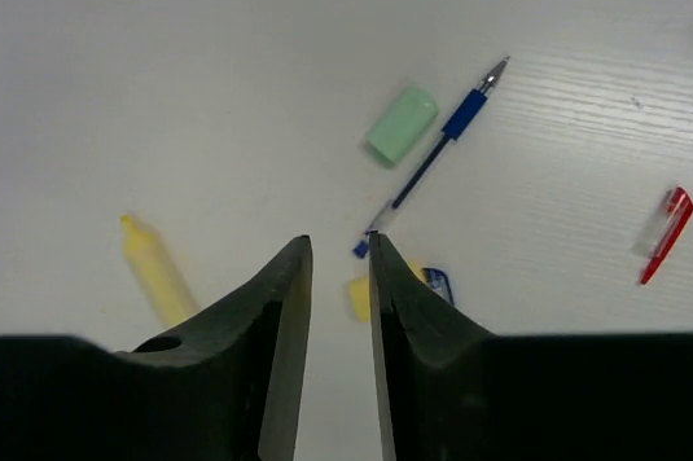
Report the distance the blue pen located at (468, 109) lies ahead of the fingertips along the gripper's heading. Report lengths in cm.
12.9 cm
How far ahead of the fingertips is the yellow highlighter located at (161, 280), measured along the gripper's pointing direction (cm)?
7.5 cm
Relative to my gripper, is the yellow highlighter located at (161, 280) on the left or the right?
Left
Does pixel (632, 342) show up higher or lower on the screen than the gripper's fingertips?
Lower
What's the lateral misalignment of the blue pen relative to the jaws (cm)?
6.6 cm to the right
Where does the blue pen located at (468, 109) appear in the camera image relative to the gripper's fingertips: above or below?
Above
